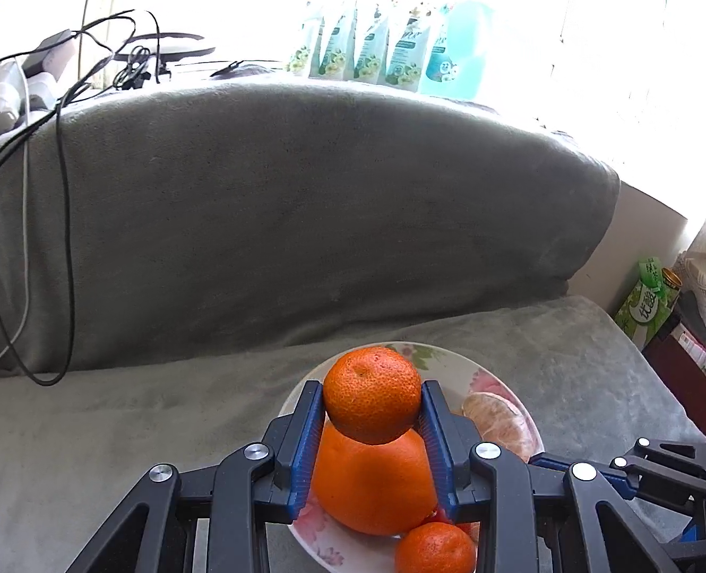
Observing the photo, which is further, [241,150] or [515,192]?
[515,192]

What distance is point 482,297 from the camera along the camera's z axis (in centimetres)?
34.3

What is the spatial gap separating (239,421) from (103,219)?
16.4cm

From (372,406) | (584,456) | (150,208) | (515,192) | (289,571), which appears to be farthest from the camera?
(515,192)

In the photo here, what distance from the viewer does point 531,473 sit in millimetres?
66

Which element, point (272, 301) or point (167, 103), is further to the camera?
point (272, 301)

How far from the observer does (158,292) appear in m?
0.212

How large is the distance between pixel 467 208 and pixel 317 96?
16.0 cm

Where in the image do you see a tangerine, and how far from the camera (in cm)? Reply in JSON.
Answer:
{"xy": [372, 396], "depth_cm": 10.3}

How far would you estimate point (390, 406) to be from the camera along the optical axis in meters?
0.103

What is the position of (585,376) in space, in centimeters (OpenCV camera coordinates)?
(24.7, 9.4, 27.4)

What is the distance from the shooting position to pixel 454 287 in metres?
0.323

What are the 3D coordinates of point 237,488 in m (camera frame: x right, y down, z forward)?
(-0.028, 0.047, 0.062)

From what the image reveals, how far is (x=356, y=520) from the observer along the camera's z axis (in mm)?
127

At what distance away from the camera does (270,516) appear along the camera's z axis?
62 mm

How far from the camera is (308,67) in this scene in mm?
473

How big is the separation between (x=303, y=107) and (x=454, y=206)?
0.491 ft

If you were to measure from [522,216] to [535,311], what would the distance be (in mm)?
125
